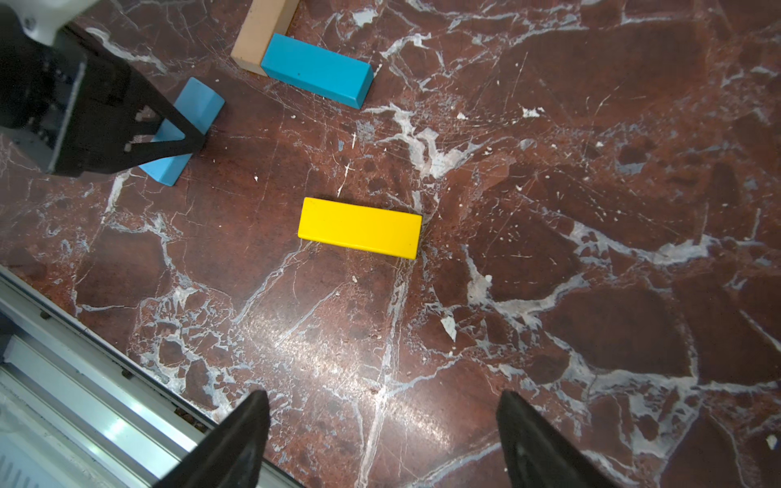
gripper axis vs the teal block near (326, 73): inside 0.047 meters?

No

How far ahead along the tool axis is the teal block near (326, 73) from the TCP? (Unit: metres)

Approximately 0.189 meters

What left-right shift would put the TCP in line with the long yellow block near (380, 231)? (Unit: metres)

0.003 meters to the left

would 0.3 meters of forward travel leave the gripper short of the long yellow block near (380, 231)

No

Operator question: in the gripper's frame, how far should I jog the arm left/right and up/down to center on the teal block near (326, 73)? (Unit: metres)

0.047 meters to the left and 0.103 meters up

